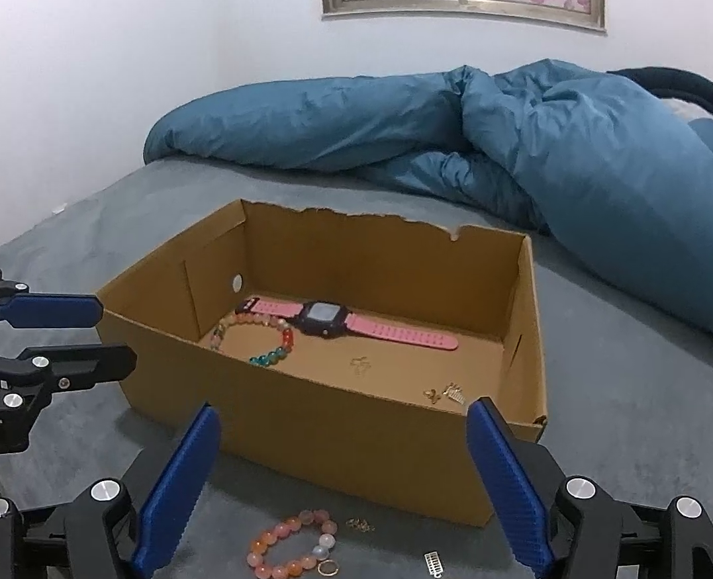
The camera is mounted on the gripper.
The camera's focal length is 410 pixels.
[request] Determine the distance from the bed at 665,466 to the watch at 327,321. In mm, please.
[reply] 342 mm
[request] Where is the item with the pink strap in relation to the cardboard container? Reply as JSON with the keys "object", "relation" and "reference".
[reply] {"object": "watch with pink strap", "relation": "in", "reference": "cardboard box"}
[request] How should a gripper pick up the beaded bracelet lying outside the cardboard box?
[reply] Pinch it gently by a few beads and lift slowly so the string isn't stretched or snapped.
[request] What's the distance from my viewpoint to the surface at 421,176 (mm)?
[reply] 730 mm
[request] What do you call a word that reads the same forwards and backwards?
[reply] A palindrome
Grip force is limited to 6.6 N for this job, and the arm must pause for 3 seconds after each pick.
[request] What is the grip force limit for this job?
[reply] 6.6 N
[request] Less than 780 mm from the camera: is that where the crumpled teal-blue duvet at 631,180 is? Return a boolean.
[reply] true
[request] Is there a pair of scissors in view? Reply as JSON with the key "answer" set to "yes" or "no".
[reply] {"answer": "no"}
